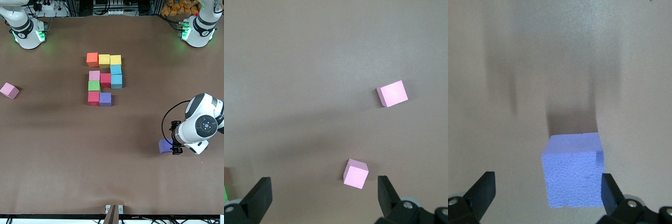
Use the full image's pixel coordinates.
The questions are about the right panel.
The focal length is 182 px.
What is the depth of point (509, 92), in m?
0.226
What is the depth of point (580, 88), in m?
0.216
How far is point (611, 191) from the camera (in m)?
0.121
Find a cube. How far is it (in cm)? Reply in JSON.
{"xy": [572, 170], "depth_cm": 17.2}
